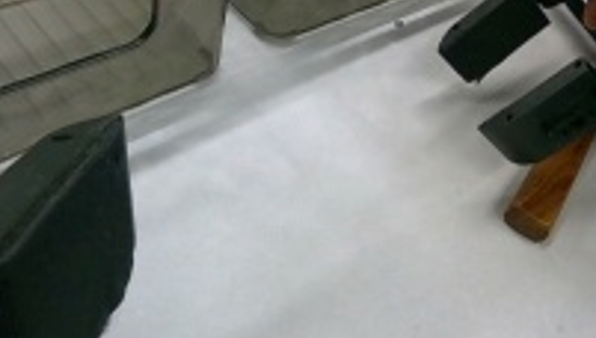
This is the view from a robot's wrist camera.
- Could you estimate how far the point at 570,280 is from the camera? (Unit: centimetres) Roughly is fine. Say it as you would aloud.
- twenty-two centimetres
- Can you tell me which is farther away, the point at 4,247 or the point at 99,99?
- the point at 99,99
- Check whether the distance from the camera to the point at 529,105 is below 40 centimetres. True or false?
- true
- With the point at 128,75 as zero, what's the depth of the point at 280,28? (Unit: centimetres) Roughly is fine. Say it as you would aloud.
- five centimetres
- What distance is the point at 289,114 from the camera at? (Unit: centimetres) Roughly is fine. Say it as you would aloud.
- twenty-four centimetres
